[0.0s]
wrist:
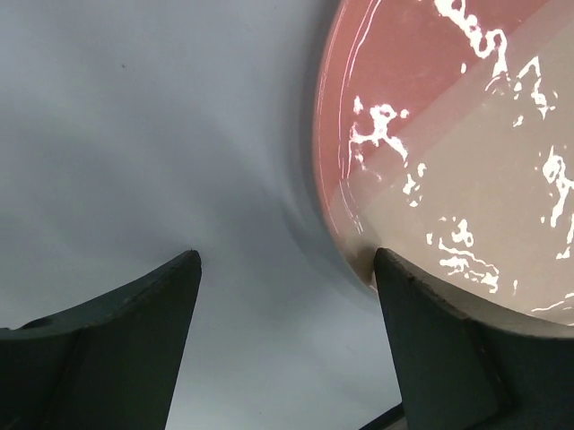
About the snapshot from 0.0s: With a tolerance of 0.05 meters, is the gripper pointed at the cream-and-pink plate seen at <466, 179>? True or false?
False
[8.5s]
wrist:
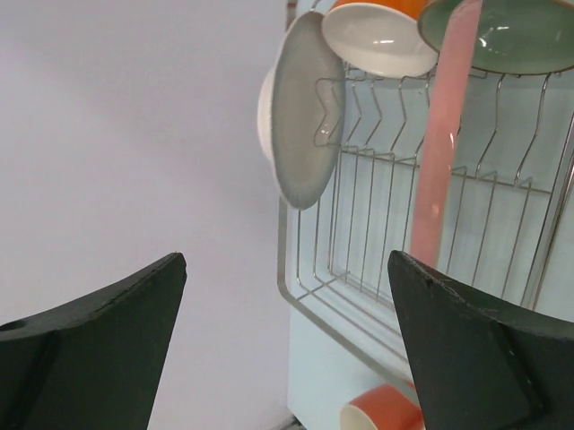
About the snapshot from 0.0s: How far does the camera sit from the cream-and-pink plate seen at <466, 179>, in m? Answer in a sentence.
Its depth is about 0.143 meters.
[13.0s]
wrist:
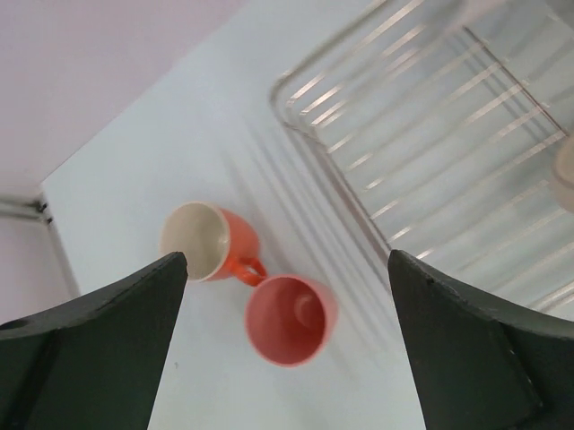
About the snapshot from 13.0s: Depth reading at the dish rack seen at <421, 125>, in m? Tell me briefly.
0.385 meters, roughly.
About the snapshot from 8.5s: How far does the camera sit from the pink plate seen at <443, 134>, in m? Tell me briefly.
Estimated at 0.196 meters.
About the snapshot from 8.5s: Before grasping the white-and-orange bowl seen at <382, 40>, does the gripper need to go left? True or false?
False
